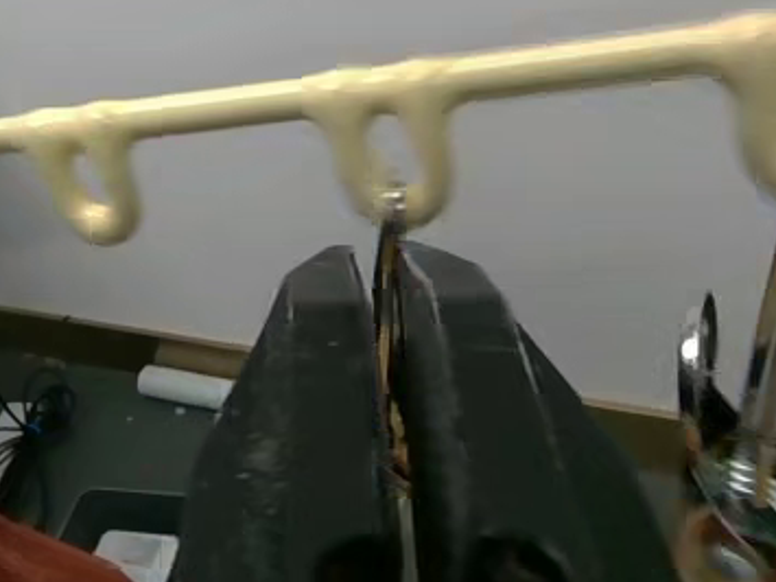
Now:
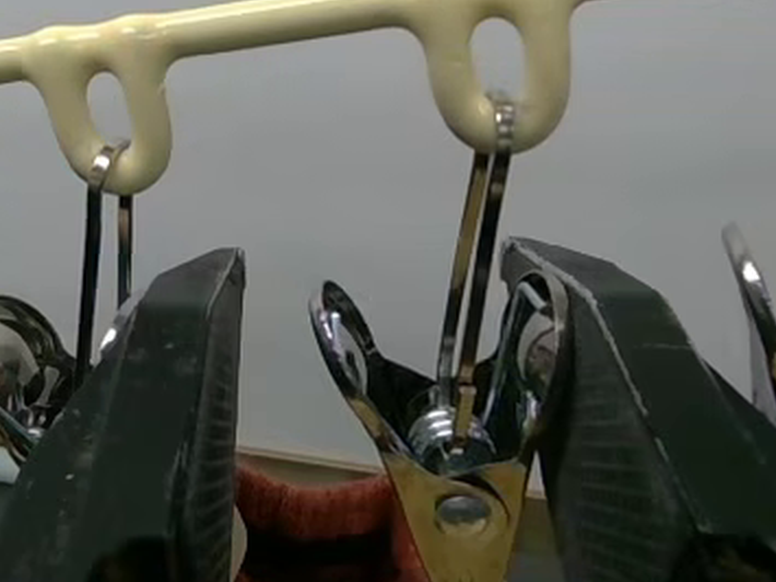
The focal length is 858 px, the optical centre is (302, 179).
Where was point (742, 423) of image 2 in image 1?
on the gripper
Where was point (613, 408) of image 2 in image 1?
on the gripper
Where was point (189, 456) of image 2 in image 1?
on the gripper
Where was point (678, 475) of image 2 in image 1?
on the gripper
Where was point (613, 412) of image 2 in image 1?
on the gripper
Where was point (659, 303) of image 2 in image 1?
on the gripper
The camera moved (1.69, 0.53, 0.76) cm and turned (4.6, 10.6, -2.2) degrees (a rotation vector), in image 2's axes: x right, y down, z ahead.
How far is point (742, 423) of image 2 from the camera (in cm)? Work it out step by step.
Same point in image 1: it moves with the camera, so can't triangulate
Estimated depth ≈ 6.6 cm
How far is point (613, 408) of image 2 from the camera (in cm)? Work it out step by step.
Same point in image 1: it moves with the camera, so can't triangulate
Estimated depth ≈ 7.3 cm
